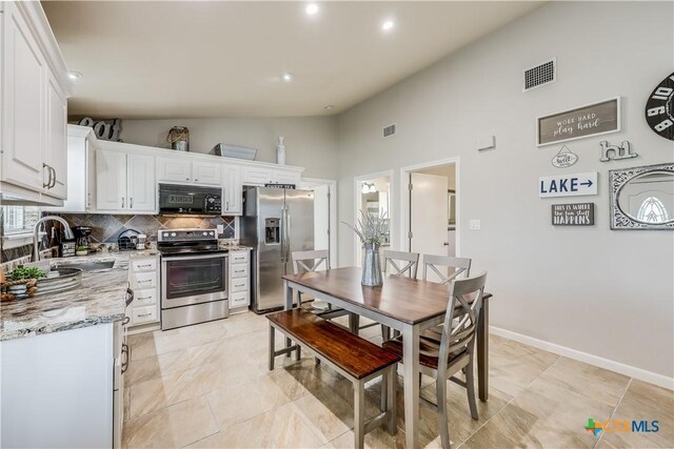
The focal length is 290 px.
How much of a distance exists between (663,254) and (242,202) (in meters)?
4.54

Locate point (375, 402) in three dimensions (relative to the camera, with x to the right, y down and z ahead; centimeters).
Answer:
(28, 128, 208)

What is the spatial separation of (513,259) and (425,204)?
1.63 m

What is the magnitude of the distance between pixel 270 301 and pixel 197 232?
1416 mm

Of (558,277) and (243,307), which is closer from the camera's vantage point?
(558,277)

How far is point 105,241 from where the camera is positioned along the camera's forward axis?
3.67m

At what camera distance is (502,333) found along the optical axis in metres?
3.22

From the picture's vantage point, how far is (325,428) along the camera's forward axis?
1.82 meters

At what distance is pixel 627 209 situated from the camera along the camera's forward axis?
241 cm

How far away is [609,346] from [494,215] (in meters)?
1.51

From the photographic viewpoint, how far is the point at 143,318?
10.9ft

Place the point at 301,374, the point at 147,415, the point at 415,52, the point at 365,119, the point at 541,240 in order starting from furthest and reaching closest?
the point at 365,119 → the point at 415,52 → the point at 541,240 → the point at 301,374 → the point at 147,415

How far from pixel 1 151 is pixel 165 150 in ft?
9.85

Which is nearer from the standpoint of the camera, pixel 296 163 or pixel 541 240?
pixel 541 240

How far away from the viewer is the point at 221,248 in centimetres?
396

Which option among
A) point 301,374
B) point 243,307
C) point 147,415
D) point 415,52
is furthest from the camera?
point 243,307

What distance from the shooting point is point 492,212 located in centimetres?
329

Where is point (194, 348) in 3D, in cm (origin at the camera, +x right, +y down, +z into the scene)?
(-145, 127, 295)

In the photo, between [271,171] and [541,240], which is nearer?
[541,240]

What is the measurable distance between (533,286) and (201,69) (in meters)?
4.00

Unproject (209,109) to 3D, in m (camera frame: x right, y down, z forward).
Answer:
(-1.77, -1.59, 4.02)

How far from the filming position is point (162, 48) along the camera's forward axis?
240cm

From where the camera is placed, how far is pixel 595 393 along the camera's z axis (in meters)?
2.18
